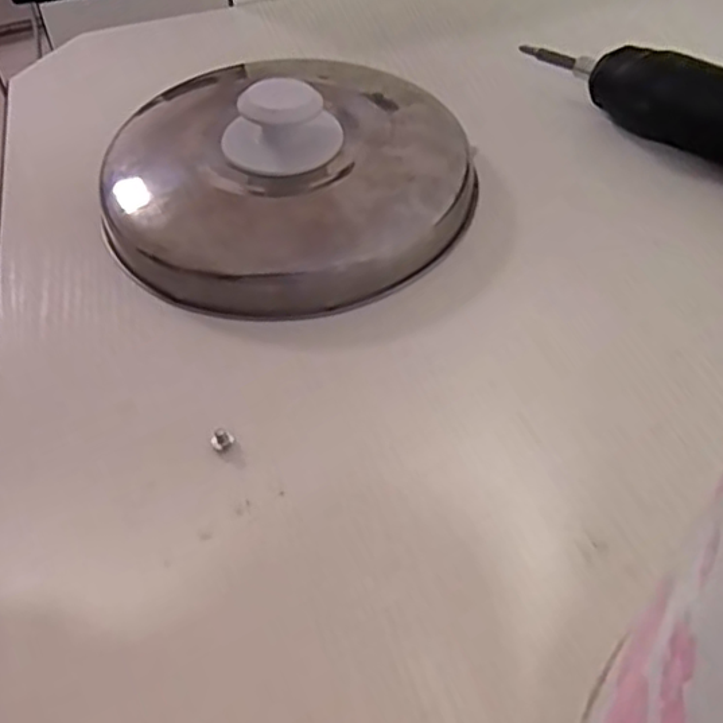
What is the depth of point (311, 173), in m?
0.349
